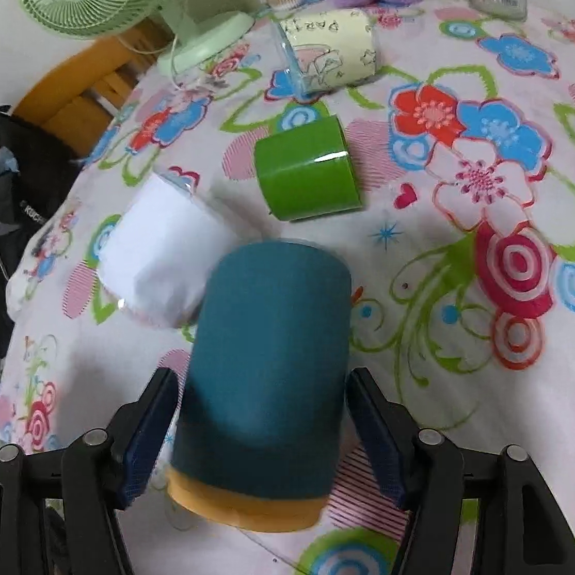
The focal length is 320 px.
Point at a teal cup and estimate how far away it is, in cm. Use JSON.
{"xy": [265, 379], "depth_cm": 9.6}
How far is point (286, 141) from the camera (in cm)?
14.8
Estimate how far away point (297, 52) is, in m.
0.172
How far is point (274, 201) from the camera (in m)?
0.161
